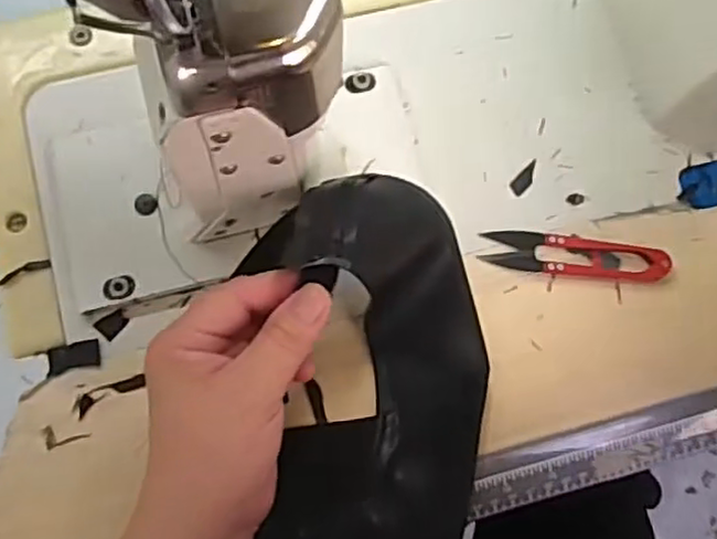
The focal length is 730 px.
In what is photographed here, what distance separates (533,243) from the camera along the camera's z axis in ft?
1.36

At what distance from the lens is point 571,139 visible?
1.405 feet

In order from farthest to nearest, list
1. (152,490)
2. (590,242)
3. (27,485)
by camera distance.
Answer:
(590,242), (27,485), (152,490)

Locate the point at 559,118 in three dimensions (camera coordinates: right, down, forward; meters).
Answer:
(0.118, -0.089, 0.430)

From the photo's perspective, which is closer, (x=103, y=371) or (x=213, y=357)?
(x=213, y=357)

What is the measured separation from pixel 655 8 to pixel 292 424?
11.86 inches

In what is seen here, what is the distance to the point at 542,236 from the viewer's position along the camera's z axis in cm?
41.5

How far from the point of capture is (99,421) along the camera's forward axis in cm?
38.1

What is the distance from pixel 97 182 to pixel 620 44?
1.034 ft

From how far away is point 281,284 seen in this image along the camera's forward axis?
1.018 feet

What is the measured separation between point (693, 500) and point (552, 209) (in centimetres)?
85.3

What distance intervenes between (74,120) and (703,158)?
362 mm

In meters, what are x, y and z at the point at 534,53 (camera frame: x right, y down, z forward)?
(0.105, -0.129, 0.438)

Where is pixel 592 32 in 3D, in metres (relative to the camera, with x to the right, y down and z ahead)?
(0.141, -0.143, 0.441)

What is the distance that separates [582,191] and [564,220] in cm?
2.1

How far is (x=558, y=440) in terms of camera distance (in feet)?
1.27

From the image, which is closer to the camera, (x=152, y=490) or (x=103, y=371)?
(x=152, y=490)

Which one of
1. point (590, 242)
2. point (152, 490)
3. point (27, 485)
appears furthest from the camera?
point (590, 242)

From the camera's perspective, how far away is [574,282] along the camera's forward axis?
41.0cm

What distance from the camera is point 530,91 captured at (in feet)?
1.42

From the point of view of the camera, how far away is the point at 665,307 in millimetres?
407

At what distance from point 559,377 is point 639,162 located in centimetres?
13.8

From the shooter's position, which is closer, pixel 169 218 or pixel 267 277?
pixel 267 277
